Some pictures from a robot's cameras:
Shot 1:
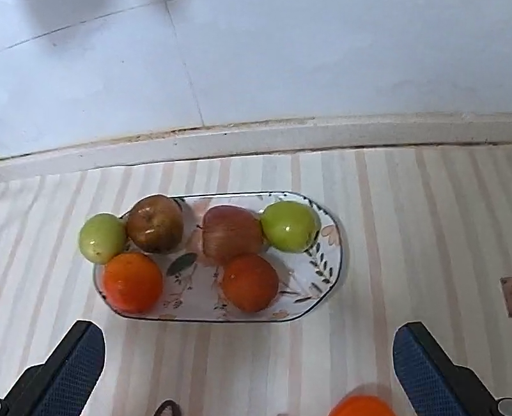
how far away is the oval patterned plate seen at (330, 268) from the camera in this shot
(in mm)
394 mm.

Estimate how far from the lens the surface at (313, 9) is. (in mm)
379 mm.

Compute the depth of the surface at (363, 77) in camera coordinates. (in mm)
447 mm.

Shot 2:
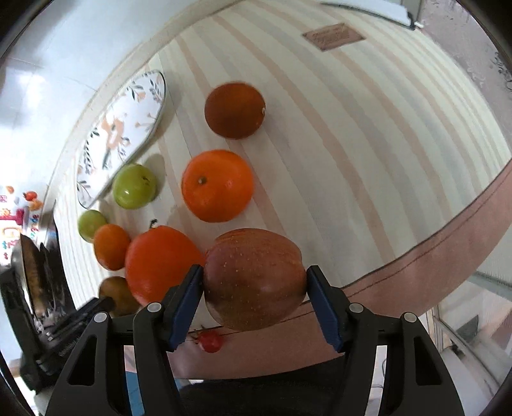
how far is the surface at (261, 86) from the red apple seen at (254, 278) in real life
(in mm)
194 mm.

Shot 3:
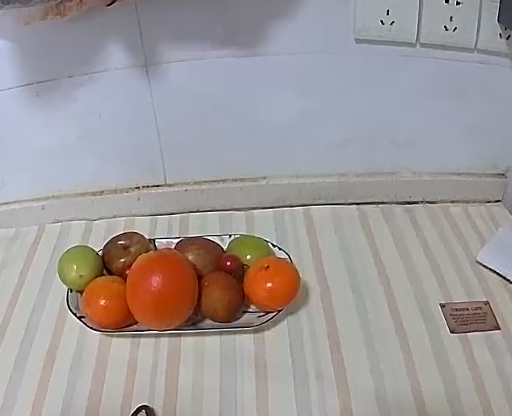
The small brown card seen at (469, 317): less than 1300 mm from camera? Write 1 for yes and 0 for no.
1

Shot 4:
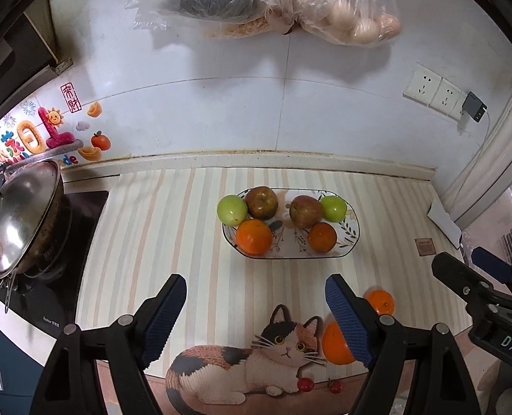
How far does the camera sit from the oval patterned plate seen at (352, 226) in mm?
419 mm.

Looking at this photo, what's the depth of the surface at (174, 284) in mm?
98 mm.

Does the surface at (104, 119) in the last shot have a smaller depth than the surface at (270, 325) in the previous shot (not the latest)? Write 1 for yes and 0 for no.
1

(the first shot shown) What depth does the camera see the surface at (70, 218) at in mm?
520 mm.

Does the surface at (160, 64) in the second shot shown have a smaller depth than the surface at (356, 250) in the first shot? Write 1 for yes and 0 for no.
1

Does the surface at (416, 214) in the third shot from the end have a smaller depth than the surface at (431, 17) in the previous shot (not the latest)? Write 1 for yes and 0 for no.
1

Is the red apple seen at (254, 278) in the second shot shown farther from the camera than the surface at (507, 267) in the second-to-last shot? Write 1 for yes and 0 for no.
0

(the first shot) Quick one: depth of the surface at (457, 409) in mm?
71 mm.

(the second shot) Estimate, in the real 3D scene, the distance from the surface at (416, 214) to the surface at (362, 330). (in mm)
136 mm.

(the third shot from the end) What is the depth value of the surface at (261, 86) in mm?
180 mm.

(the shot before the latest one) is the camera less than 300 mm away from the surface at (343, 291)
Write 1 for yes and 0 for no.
0

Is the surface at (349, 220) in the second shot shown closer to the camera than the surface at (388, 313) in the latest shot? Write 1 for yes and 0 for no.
1

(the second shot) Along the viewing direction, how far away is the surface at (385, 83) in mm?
136 mm.

